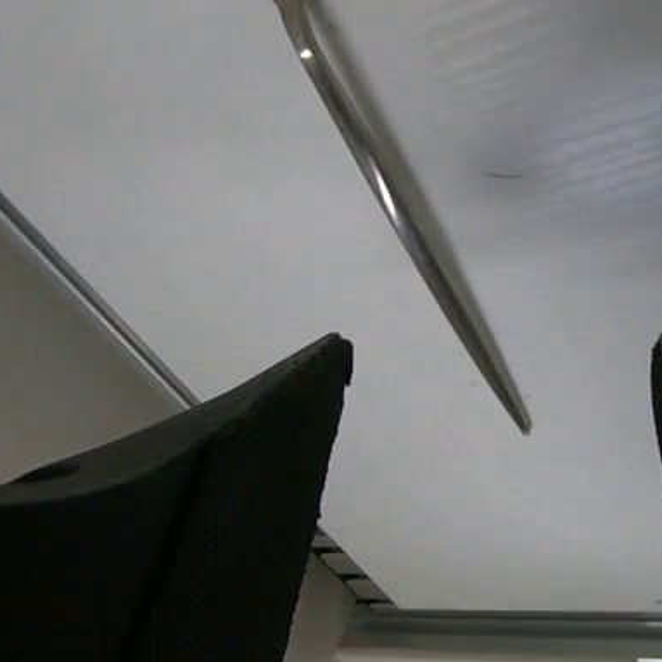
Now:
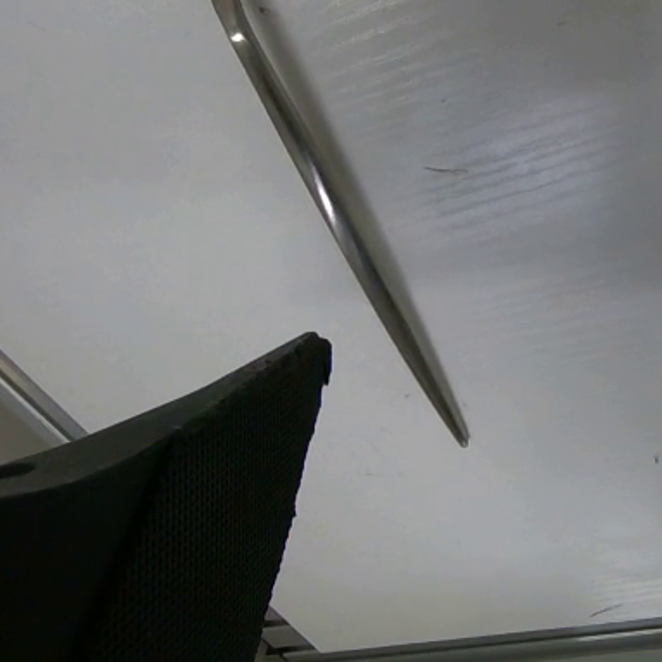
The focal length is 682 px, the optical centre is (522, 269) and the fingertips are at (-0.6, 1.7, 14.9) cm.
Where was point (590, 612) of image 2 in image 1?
[656, 600]
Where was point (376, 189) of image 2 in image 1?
[435, 191]
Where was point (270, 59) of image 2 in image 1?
[336, 72]
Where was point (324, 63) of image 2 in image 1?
[385, 74]
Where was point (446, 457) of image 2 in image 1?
[512, 443]
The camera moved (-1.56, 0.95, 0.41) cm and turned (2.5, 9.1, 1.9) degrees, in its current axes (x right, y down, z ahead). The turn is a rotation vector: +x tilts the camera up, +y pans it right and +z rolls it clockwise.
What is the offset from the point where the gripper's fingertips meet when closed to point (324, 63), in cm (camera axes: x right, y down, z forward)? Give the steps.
Same point in image 1: (385, 74)
Lens distortion: small
Without the rotation = (385, 74) rotated by (-2.5, -9.1, -1.9) degrees = (264, 104)
Parallax in x = 264 - 324 = -60 px
Pixels from centre = 264 - 522 = -258 px
Depth = (focal length * move right - pixels from centre * move ahead) / parallax = (682 * (-1.56) - (-258) * 0.41) / (-60) = (-1063.92 - (-105.78)) / (-60) = -958.14 / (-60) = 16.0 cm
Right of the camera = (x - centre x) * depth / focal length = (324 - 522) * 16.0 / 682 = -4.6 cm
Down from the camera = (y - centre y) * depth / focal length = (63 - 269) * 16.0 / 682 = -4.8 cm
Offset = (right, down, depth) - fingertips = (-4.6, -4.8, 16.0) - (-0.6, 1.7, 14.9) = (-4.0, -6.5, 1.1) cm
If I closed now, would that point be between the fingertips? no
